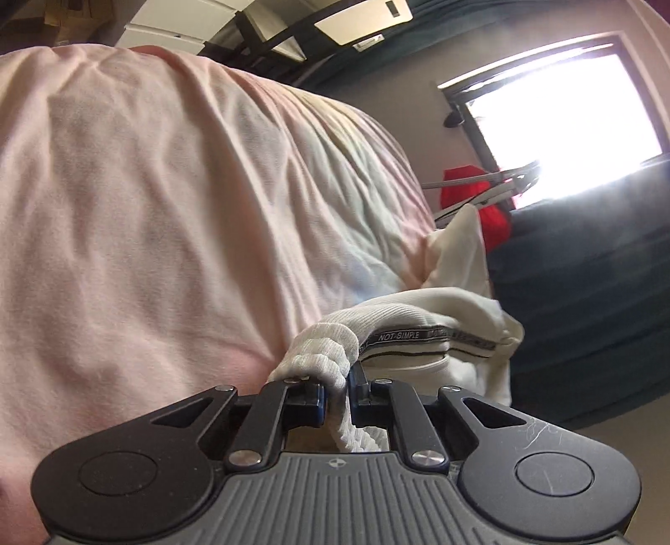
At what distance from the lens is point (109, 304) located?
11.1 cm

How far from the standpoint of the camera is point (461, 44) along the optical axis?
1231 millimetres

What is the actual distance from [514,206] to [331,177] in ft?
4.94

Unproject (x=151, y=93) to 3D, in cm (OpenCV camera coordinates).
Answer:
(-12.3, -13.2, 14.6)

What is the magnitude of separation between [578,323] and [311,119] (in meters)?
1.85

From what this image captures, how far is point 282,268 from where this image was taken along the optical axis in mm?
205

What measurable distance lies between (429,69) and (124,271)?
186.4cm

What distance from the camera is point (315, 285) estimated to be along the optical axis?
26.5 centimetres

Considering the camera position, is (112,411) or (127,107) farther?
(127,107)

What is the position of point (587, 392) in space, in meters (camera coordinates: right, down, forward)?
(1.678, 0.656, 1.519)

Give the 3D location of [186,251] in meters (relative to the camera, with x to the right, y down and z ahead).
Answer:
(-0.084, -0.024, 0.157)

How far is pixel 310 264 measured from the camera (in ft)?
0.87

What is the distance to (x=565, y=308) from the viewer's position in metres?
1.45

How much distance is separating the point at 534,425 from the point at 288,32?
1.28 meters

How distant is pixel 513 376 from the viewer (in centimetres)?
169.3

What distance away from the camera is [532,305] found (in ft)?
5.03

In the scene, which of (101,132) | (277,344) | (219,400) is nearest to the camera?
(219,400)

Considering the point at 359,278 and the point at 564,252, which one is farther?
the point at 564,252

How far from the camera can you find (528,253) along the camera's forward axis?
1429 mm

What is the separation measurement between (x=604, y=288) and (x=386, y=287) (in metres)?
1.73

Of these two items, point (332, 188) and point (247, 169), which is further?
point (332, 188)

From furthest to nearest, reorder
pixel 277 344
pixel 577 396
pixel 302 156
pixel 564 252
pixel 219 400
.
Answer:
pixel 577 396, pixel 564 252, pixel 302 156, pixel 277 344, pixel 219 400

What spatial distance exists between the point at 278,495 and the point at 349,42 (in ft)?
5.02
